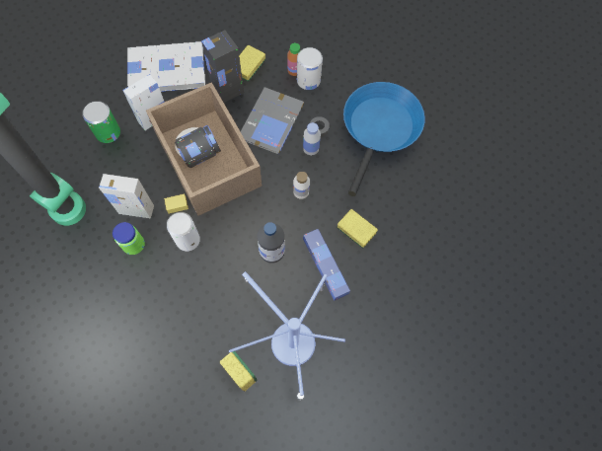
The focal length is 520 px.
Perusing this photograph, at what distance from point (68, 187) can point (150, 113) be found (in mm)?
293

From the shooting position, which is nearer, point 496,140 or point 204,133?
point 204,133

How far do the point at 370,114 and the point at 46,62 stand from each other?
3.348 feet

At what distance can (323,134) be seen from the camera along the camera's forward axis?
1550 mm

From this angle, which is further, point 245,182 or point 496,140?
point 496,140

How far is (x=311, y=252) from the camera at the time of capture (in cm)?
139.4

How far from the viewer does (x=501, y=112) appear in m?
1.607

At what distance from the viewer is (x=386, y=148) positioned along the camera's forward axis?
1.545m

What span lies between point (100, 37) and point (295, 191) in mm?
837

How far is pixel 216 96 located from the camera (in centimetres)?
146.1

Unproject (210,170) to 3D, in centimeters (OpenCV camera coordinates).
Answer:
(-26.1, -16.0, 150.5)

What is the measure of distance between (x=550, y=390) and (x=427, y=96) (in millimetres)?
909

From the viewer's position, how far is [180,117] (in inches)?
60.06

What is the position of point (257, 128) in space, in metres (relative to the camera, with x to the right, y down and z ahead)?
(-0.130, -0.287, 1.553)

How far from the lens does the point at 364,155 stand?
4.881ft

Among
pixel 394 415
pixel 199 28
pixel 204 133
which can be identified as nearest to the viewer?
pixel 394 415

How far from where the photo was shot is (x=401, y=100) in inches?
62.88
